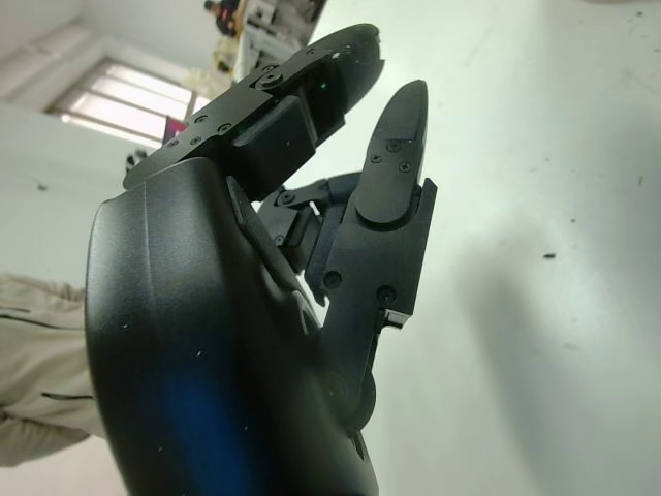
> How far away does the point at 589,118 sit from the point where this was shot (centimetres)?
11.7
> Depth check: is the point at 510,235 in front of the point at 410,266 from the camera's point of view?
No.
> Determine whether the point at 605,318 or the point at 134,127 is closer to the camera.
point at 605,318
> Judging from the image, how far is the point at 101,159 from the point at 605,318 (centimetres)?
303.8
